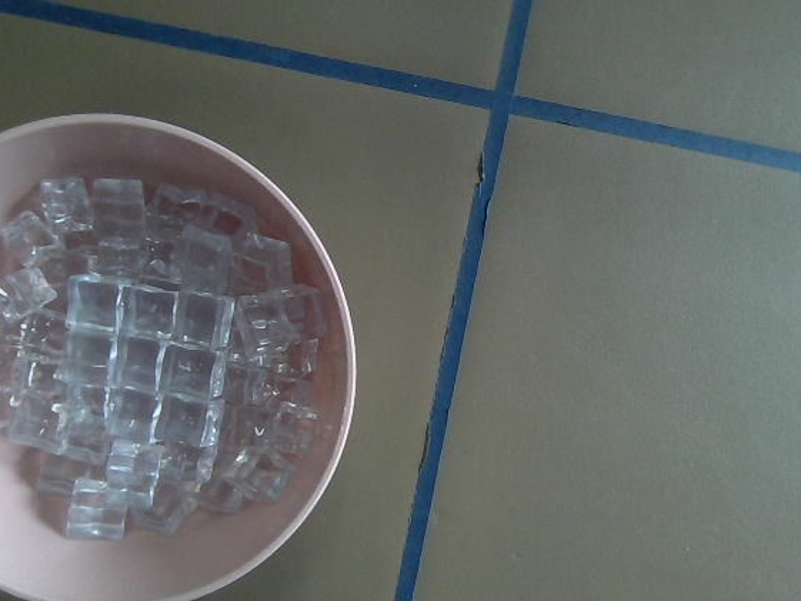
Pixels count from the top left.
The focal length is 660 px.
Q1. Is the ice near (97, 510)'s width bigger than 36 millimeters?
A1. no

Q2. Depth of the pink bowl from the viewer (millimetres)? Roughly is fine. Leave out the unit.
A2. 288

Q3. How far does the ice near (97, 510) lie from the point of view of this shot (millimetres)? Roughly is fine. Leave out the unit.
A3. 312

